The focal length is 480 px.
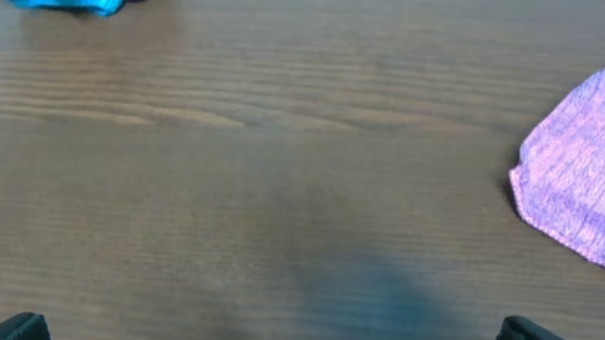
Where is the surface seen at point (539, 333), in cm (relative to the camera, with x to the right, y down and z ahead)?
(4.1, 2.8, 8.6)

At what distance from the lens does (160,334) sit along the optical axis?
0.219 meters

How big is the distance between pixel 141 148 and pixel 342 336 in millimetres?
168

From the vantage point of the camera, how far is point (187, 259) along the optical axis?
247 millimetres

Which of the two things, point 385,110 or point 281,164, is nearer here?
point 281,164

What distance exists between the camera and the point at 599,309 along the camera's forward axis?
239 millimetres

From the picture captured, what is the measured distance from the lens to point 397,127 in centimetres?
31.9

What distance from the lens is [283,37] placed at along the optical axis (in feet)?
1.260

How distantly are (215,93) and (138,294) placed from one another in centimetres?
15.6

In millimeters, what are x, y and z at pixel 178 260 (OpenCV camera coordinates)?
(-65, 47, 246)

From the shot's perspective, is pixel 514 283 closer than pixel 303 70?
Yes

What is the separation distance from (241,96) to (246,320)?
164 mm

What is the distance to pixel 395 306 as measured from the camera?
235mm

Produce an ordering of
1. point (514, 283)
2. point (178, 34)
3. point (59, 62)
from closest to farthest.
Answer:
point (514, 283), point (59, 62), point (178, 34)

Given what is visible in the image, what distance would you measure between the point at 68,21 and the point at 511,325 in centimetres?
41.4

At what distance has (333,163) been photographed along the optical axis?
296mm

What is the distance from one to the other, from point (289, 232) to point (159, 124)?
12.0 cm

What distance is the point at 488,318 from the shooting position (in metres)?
0.233

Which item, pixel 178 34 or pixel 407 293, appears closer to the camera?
pixel 407 293

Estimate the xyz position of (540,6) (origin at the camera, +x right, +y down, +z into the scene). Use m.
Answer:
(0.204, -0.140, 0.426)

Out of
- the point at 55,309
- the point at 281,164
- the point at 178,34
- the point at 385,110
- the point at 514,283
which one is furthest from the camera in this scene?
the point at 178,34

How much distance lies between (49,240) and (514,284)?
0.243 metres

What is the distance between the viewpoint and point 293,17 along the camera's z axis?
15.94 inches
